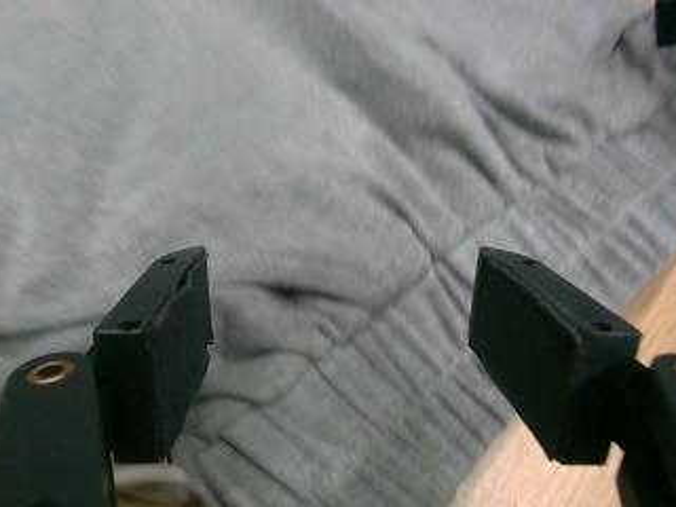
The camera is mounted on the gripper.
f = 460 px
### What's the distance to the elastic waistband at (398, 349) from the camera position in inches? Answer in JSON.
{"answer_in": 5}

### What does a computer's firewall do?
Filters network traffic

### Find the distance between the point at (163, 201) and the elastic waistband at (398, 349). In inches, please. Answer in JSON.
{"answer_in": 3}

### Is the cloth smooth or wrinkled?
The cloth is wrinkled, with gathers along its band.

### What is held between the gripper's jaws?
Nothing appears gripped

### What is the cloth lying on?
A light wood-look surface

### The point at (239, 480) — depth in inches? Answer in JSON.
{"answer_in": 3}

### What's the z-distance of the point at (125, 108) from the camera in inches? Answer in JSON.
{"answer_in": 6}

